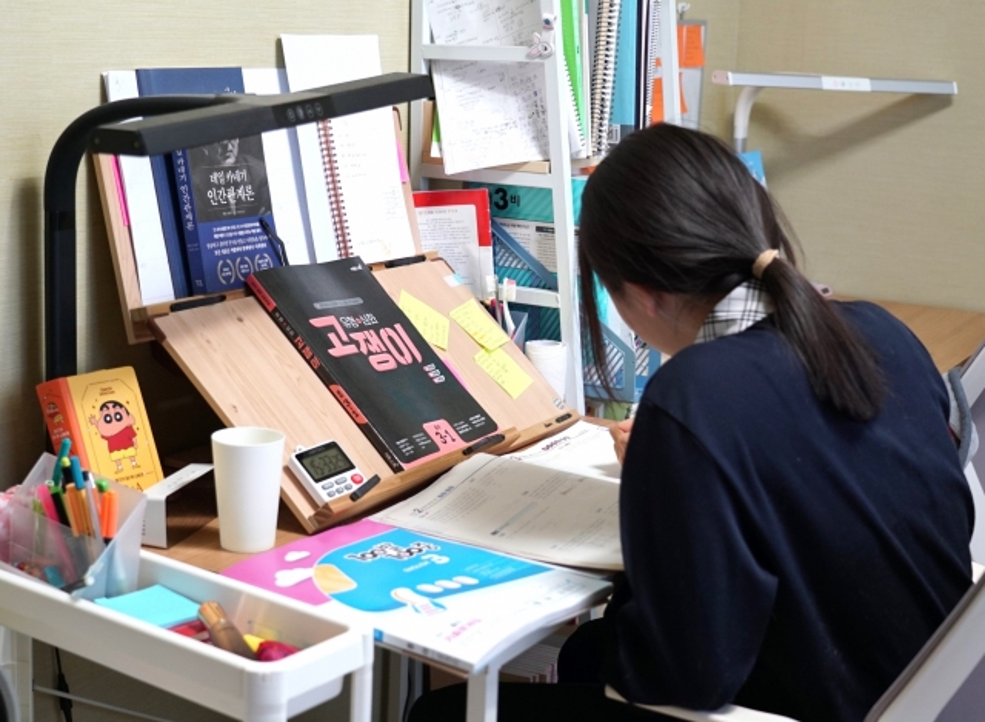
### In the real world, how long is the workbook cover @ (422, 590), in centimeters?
29.6 cm.

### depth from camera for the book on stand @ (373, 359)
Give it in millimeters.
1696 mm.

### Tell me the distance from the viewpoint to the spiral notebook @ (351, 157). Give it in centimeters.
185.8 cm.

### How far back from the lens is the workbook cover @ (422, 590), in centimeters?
141.0 cm.

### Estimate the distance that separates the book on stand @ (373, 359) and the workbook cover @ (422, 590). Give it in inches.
13.5 in.

